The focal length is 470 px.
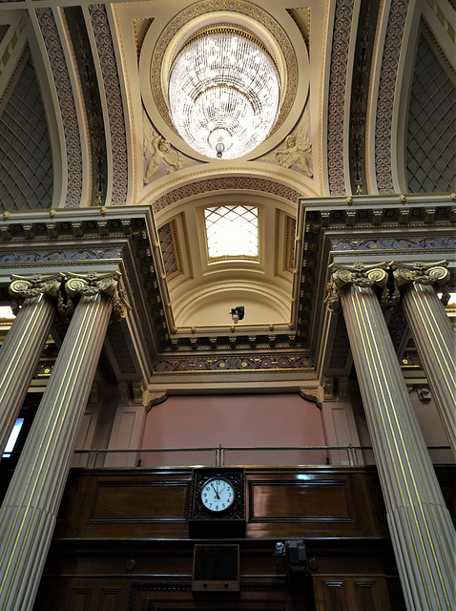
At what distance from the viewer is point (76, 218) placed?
7781 mm

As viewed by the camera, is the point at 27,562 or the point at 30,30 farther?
the point at 30,30

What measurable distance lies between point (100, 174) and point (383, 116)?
538cm

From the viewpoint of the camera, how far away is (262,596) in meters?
5.12

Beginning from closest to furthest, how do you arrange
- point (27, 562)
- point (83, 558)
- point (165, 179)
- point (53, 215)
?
point (27, 562) < point (83, 558) < point (53, 215) < point (165, 179)

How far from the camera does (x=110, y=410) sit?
891 centimetres

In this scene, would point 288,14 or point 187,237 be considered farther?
point 187,237

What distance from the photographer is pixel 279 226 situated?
34.2 ft

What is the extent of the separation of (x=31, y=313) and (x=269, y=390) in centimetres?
470

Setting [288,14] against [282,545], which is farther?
[288,14]

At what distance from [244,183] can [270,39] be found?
107 inches

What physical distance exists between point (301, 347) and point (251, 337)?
1066mm

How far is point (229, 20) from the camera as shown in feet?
29.6

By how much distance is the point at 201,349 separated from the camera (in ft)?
32.2

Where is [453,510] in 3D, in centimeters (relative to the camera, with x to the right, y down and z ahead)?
(268, 243, 553)

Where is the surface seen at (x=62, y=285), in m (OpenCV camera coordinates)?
(-2.54, -0.30, 7.14)

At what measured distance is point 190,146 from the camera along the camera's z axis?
30.3 ft

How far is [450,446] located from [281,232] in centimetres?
625

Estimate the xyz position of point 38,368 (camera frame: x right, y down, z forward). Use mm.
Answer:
(-3743, 1254, 9195)

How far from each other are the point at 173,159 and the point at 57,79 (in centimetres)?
248

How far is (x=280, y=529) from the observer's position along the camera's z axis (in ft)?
18.1

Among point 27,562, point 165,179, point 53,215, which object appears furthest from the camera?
point 165,179

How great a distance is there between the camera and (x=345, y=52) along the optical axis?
8.25 m
